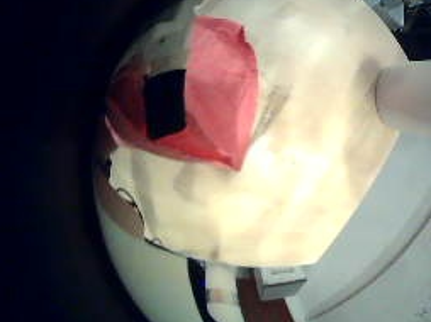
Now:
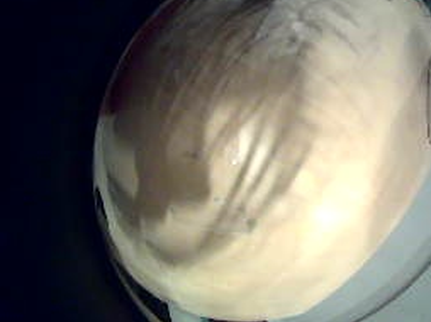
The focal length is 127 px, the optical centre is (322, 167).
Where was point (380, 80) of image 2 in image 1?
[337, 105]
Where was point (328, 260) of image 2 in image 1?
[325, 193]
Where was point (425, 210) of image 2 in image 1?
[414, 184]
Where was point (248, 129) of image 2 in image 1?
[293, 130]
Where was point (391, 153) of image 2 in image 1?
[349, 134]
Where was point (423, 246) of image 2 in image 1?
[414, 215]
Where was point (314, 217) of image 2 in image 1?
[315, 162]
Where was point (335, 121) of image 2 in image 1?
[319, 125]
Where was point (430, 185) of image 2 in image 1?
[418, 162]
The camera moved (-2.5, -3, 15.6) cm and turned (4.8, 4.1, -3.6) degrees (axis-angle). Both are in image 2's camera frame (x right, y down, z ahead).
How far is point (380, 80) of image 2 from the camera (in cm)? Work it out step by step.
Same point in image 1: (337, 105)
Lens distortion: too large to triangulate
Depth by eye ≈ 8.0 cm
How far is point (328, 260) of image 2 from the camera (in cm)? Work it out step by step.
Same point in image 1: (325, 193)
Lens distortion: too large to triangulate
Depth by eye ≈ 13.8 cm
